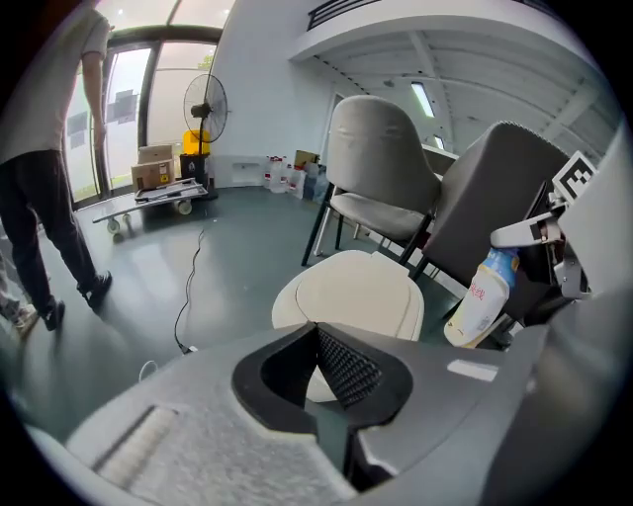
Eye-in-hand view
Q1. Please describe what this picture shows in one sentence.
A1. A fisheye view past a dark-padded gripper shows a bright indoor space in which a person stands at the left, upholstered chairs stand at the right, and another gripper holds a white and blue bottle.

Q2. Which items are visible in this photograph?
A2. Visible items include chairs, a standing fan, cardboard boxes, a wheeled cart, a power cord, a white and blue bottle, and a person.

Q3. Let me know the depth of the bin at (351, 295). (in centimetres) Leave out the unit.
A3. 23

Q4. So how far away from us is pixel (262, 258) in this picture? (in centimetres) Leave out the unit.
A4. 89

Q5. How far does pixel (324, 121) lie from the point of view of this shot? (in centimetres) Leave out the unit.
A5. 263

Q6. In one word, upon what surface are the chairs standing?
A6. Floor

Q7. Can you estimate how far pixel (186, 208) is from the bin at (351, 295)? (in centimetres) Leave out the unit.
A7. 162

